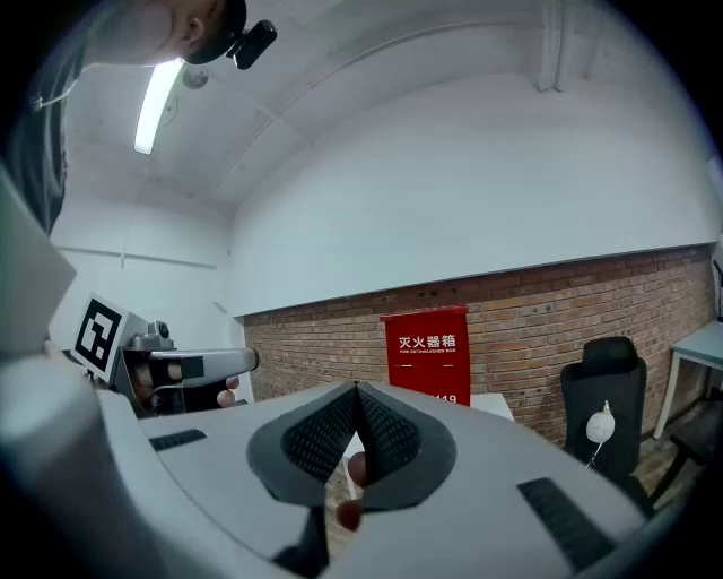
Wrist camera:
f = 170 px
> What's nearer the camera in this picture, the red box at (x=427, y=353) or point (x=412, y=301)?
Closer: the red box at (x=427, y=353)
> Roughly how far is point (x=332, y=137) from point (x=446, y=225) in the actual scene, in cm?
I'd say 145.6 centimeters.
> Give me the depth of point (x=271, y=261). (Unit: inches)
Looks like 62.8 inches.
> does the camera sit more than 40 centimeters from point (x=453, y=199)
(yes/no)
yes
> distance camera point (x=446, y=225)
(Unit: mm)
Its depth is about 849 millimeters.
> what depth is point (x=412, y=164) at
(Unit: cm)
Looks like 95.2 centimeters.
